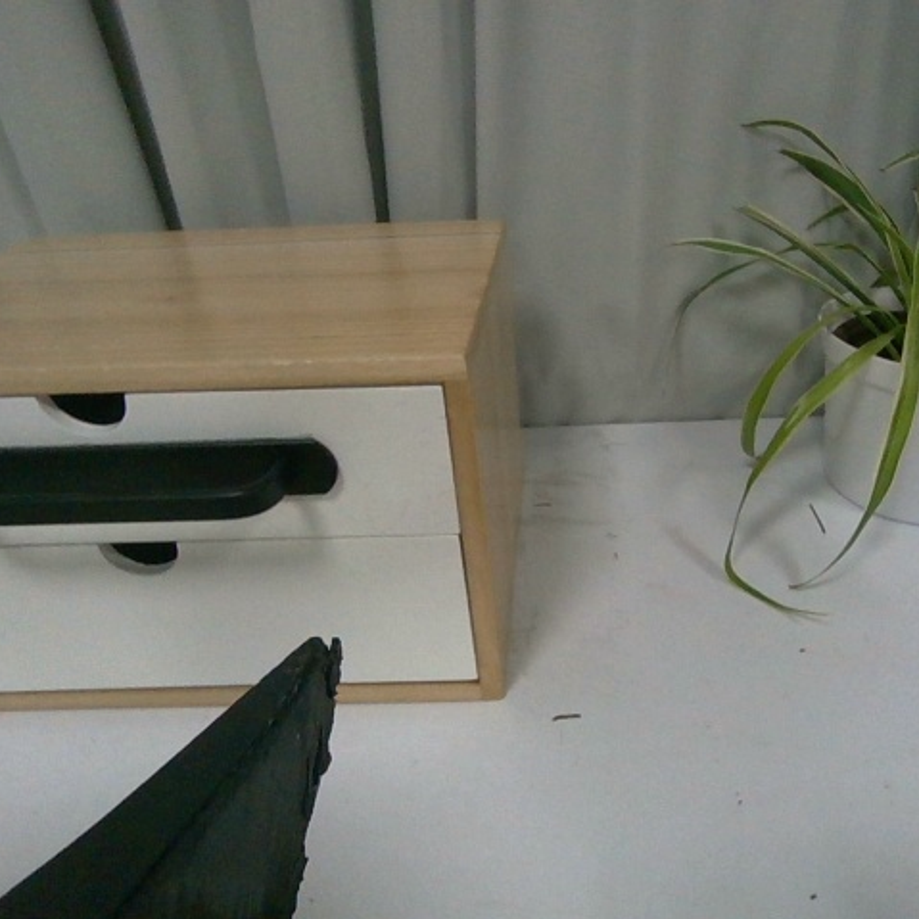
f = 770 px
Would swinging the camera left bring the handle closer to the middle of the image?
yes
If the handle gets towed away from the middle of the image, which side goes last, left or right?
right
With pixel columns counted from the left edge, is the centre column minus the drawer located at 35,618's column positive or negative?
positive
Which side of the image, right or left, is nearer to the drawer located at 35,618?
left
